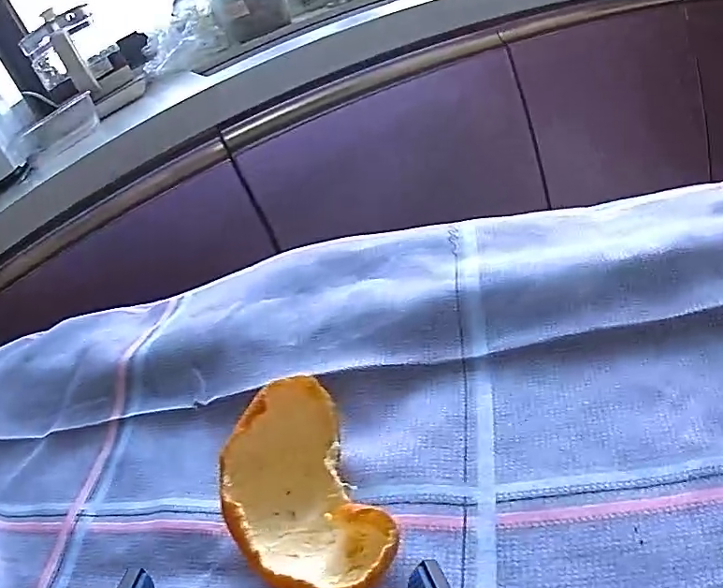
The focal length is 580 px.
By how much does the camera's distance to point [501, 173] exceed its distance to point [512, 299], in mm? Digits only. 464
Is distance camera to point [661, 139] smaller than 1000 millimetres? Yes
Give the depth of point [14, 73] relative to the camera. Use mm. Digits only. 938
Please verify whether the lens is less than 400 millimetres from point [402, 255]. Yes
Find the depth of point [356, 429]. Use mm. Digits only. 204
